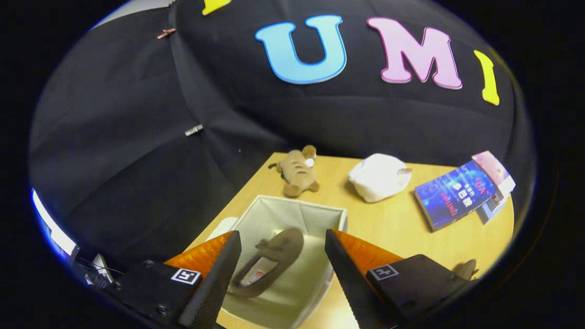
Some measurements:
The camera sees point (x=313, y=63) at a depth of 20.7 in.
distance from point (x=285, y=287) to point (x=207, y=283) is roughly 13.1 in
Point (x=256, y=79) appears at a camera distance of 25.7 in.
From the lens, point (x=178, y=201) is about 28.6 in away.
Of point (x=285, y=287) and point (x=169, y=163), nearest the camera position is point (x=285, y=287).
